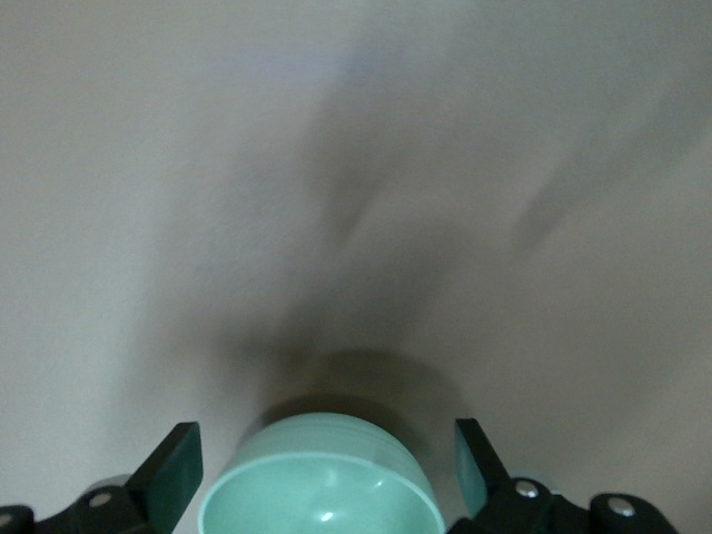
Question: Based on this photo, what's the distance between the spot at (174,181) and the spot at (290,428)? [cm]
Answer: 13.4

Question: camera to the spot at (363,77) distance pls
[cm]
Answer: 18.1

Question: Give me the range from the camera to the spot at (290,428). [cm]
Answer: 21.8

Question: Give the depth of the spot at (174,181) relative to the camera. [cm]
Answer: 20.3

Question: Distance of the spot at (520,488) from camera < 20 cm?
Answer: yes

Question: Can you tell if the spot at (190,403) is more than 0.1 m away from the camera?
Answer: yes

